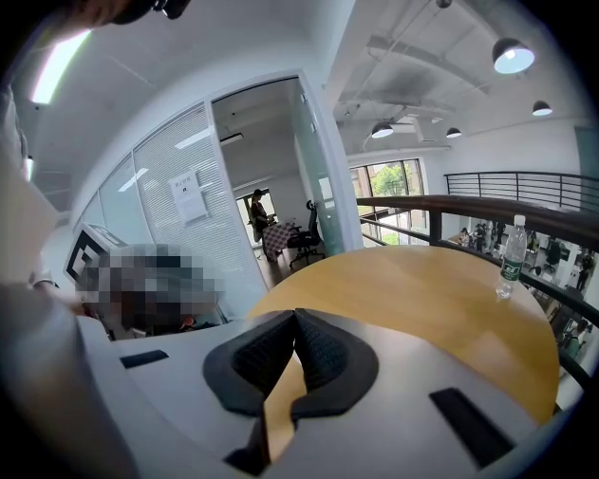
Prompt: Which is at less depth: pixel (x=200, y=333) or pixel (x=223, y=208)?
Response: pixel (x=200, y=333)

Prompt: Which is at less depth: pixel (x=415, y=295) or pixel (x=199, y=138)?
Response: pixel (x=415, y=295)

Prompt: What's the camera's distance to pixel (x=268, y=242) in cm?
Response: 290 cm

